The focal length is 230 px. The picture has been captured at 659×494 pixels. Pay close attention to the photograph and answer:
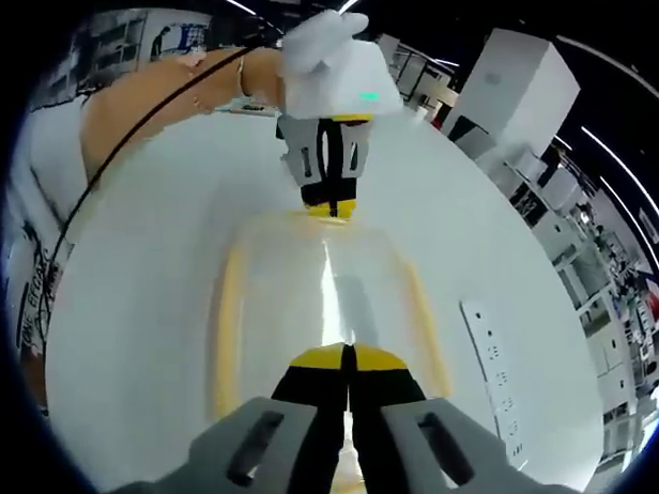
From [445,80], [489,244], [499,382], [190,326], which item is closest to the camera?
[190,326]

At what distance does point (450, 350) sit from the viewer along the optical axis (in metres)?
0.23

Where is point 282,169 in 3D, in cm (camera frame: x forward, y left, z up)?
(37.7, 8.3, 13.6)

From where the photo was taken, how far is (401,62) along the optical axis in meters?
4.85

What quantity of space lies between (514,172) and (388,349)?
3.34m

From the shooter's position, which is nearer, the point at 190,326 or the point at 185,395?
the point at 185,395

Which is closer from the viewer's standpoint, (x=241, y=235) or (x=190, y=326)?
(x=190, y=326)

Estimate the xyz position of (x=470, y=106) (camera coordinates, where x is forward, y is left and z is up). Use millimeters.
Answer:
(2194, -1873, 1943)

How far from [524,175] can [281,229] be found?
2658 mm

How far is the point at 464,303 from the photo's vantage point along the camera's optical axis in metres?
0.28

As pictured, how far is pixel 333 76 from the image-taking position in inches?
3.68

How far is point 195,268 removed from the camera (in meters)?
0.21

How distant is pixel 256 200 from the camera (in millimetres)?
308

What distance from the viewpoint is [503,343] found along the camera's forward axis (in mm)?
247

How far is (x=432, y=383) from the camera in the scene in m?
0.19

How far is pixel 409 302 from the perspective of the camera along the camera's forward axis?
0.859 feet

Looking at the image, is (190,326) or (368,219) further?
(368,219)

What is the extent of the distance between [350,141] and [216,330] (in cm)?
20.7

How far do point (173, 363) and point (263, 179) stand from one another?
0.29 metres

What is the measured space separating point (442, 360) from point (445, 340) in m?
0.03

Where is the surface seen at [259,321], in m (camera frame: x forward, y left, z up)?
(0.201, 0.068, -0.071)

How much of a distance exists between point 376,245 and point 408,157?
0.42 m

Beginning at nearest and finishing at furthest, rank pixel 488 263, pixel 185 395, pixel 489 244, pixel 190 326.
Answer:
pixel 185 395 → pixel 190 326 → pixel 488 263 → pixel 489 244
